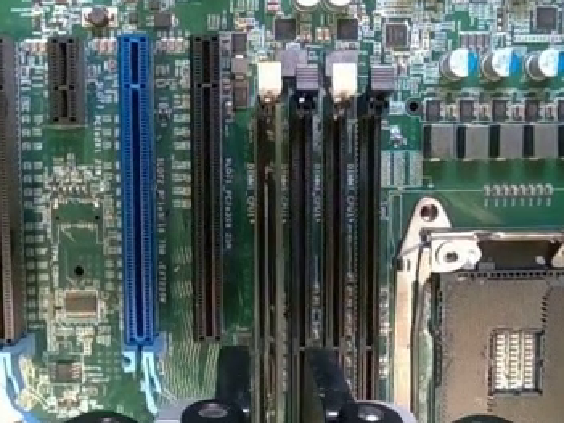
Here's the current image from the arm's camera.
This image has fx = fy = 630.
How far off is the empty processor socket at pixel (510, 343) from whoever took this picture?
roughly 20.7 centimetres
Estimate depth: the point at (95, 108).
roughly 18.8 centimetres
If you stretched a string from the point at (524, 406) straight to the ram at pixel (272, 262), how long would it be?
roughly 9.3 centimetres
